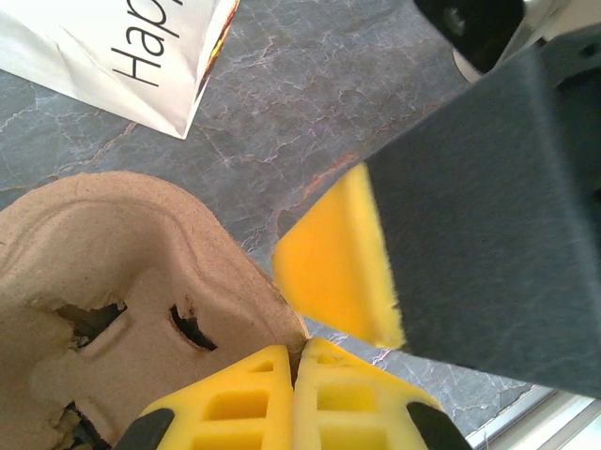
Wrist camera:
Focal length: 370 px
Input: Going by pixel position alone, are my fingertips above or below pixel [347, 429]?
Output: In the image, the fingertips are above pixel [347, 429].
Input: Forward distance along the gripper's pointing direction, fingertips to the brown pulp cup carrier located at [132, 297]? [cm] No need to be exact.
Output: About 4 cm, forward only.
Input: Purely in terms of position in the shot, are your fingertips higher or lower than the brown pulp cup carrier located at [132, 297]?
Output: The fingertips are lower in the shot.
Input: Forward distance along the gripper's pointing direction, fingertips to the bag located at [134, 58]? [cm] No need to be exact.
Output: About 9 cm, forward only.
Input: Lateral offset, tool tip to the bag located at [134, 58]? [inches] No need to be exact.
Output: Something like 3 in to the left.
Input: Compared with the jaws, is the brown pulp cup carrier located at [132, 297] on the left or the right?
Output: For the brown pulp cup carrier located at [132, 297], it's left.
